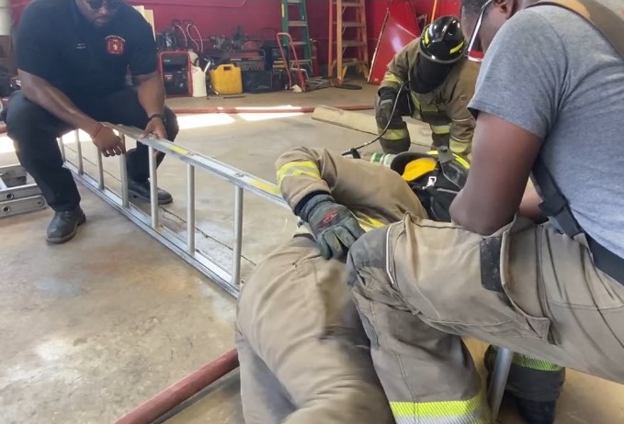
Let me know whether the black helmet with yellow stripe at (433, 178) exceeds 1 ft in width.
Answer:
no
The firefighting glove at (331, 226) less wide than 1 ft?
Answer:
yes
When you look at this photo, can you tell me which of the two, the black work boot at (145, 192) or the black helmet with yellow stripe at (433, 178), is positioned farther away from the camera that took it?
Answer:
the black work boot
